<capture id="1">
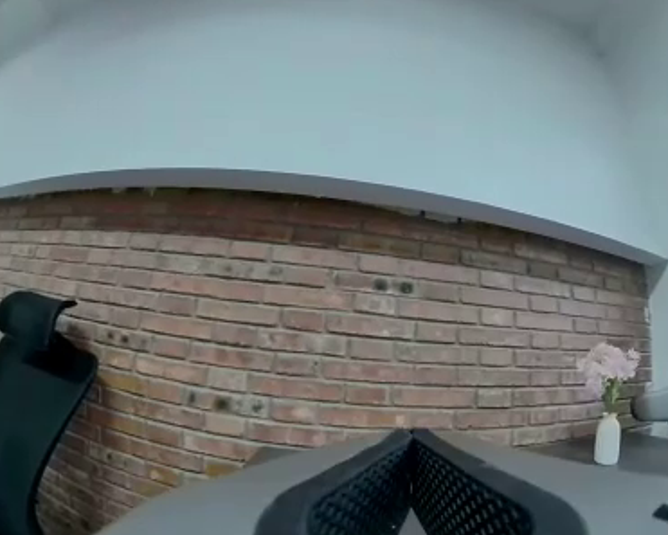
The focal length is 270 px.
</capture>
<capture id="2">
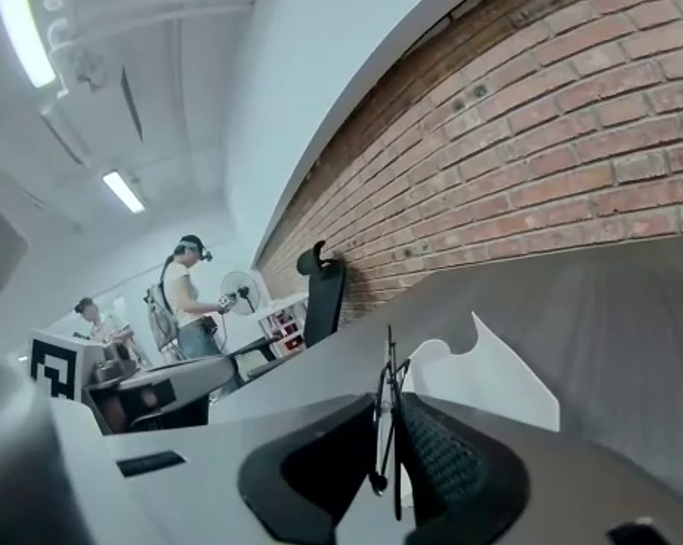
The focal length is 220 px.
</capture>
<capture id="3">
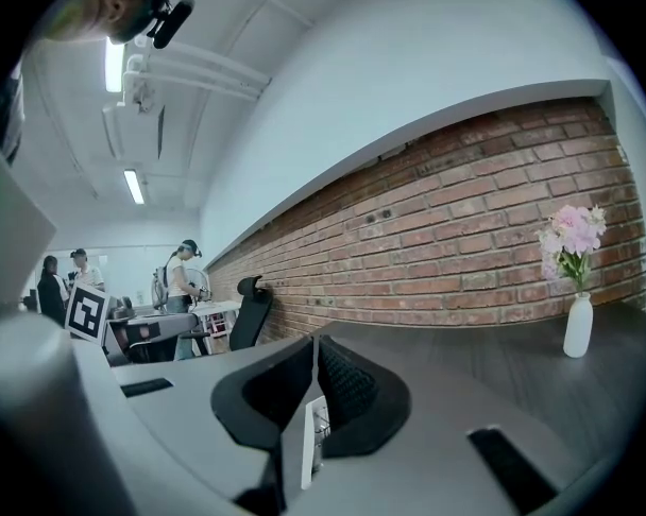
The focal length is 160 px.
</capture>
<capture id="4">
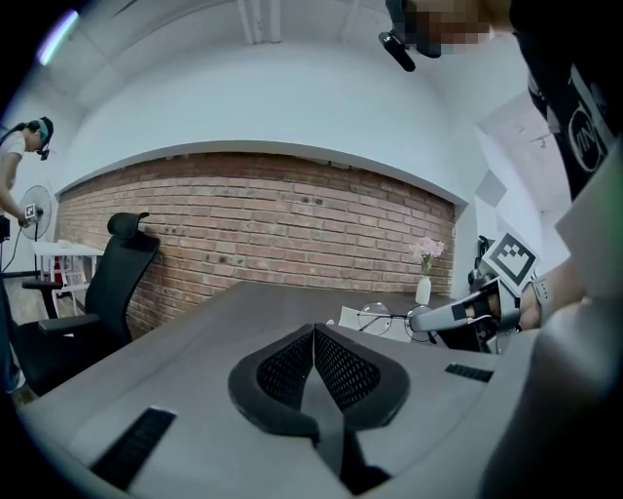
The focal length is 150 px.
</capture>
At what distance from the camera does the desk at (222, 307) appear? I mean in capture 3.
1539 mm.
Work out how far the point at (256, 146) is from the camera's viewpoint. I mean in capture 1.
743 mm.
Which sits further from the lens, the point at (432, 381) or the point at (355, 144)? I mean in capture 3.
The point at (355, 144).
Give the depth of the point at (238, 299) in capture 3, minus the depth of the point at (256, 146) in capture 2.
328 mm.
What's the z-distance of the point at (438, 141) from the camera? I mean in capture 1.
720 mm.
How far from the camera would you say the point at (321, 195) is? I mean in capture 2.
1274 mm.
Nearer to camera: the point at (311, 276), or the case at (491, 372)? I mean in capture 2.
The case at (491, 372).
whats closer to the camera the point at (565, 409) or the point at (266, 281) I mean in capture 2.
The point at (565, 409).
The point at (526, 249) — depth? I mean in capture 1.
750 mm.
